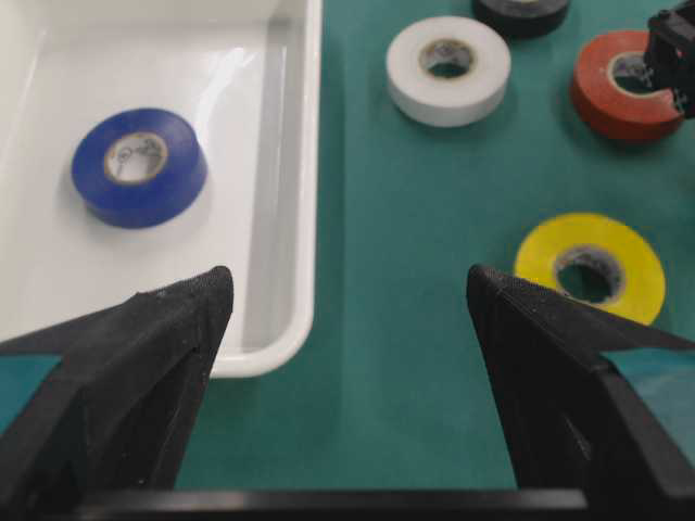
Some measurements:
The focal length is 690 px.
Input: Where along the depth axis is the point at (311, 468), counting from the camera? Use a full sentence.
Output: Seen from the camera, the point at (311, 468) lies at a depth of 33.4 cm.
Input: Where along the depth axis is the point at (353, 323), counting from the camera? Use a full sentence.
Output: Seen from the camera, the point at (353, 323) lies at a depth of 36.9 cm.
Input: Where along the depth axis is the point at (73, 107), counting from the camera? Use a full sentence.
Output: Seen from the camera, the point at (73, 107) lies at a depth of 45.7 cm.
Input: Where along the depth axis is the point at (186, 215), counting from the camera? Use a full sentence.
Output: Seen from the camera, the point at (186, 215) lies at a depth of 40.8 cm.
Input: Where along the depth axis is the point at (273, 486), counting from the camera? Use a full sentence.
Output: Seen from the camera, the point at (273, 486) lies at a depth of 33.3 cm.
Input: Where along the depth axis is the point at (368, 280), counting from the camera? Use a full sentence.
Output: Seen from the camera, the point at (368, 280) lies at a depth of 38.1 cm.
